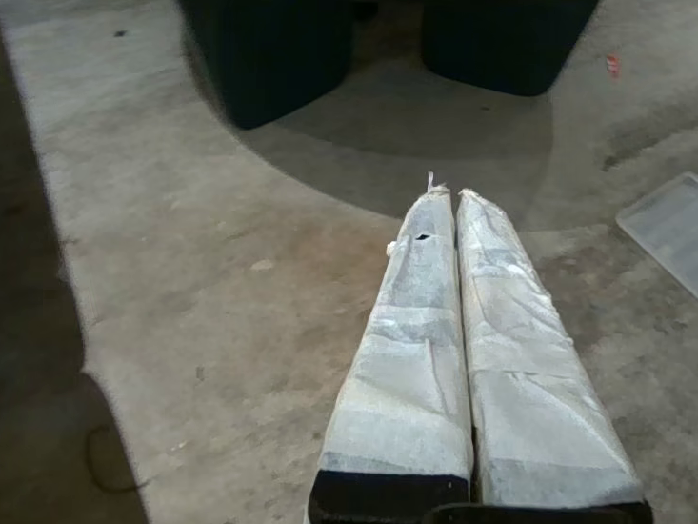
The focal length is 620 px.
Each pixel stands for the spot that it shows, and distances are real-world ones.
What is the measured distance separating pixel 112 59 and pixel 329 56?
1.350 ft

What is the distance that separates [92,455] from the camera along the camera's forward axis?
73.5 centimetres

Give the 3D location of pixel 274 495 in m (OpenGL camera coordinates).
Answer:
(-0.082, -0.263, -0.709)

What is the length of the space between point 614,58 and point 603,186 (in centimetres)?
35.6

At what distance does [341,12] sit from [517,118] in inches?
13.90

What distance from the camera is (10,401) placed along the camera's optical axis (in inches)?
30.32

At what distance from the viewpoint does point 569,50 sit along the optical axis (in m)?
1.00

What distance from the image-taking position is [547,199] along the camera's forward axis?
0.96m

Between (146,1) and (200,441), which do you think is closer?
(200,441)

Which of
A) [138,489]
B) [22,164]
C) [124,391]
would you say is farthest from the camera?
[22,164]

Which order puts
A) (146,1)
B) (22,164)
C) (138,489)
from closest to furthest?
(138,489), (22,164), (146,1)

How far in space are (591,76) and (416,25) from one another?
0.36 meters

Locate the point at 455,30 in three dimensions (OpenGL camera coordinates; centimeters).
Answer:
(18.2, 39.2, -102.4)

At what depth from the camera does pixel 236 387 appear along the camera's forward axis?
78.1 cm

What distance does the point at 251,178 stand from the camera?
0.97m

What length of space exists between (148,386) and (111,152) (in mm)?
414

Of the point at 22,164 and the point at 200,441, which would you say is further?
the point at 22,164

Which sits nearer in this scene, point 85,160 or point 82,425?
point 82,425

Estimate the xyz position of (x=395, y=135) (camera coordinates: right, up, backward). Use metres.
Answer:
(0.080, 0.213, -1.033)

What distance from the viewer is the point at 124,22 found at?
120.2 centimetres

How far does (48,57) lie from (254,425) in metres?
0.81

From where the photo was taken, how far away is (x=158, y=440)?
0.74 metres

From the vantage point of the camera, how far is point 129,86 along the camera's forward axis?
1096mm
